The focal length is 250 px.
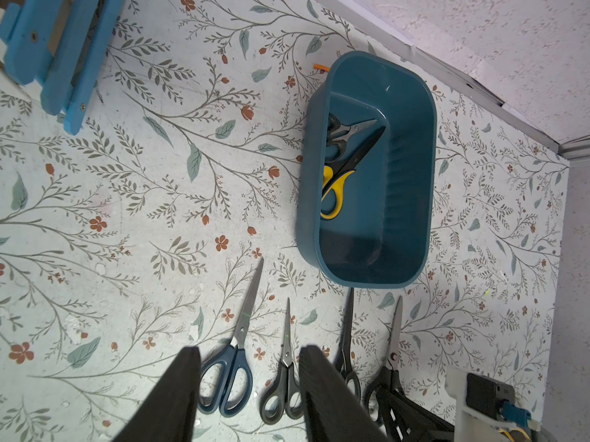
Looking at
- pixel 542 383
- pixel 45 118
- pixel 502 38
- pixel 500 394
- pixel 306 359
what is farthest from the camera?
pixel 542 383

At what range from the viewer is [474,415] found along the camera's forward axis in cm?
26.8

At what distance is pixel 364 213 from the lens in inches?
13.81

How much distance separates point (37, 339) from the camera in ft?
0.628

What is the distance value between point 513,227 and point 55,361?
67.1 centimetres

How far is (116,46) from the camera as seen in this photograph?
0.717ft

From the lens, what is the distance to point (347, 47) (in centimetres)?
33.8

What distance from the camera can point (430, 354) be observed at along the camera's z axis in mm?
403

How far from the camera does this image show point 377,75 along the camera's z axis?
0.308 metres

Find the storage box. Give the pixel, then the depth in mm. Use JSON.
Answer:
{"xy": [411, 172], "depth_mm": 360}

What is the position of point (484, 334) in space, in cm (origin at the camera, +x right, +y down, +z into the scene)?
(30.5, 17.4, 45.7)

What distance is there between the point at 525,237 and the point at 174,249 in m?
0.592

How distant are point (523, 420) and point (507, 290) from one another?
276mm

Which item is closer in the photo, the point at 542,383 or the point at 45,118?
the point at 45,118

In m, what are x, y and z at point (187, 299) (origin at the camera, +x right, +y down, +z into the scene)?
(-0.115, 0.078, 0.249)

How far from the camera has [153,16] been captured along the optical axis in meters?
0.233

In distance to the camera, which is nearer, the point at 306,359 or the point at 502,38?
the point at 306,359

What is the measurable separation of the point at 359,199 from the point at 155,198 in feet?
0.824
